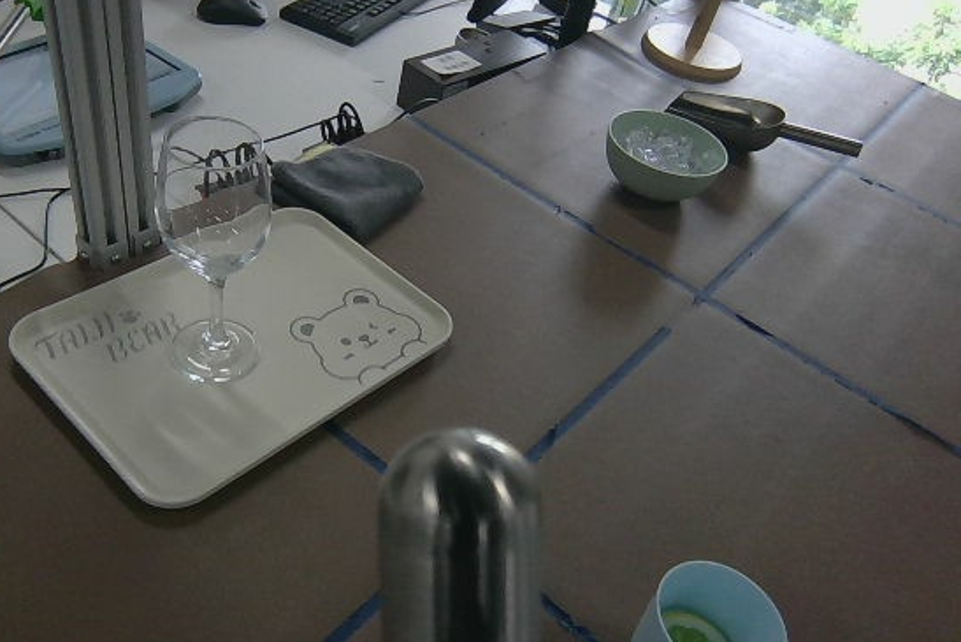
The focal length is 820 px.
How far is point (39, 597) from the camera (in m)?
0.499
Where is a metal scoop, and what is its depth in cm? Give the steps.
Position in the image: (747, 125)
Opposite edges: (669, 111), (862, 143)
Size in the image = √((862 - 669)² + (143 - 111)²) = 196 px
Actual size ≈ 25.7 cm
Distance from the camera = focal length · actual size / size in the image = 820 · 25.7 / 196 = 107.5 cm
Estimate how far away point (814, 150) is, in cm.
107.0
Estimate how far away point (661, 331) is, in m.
0.764
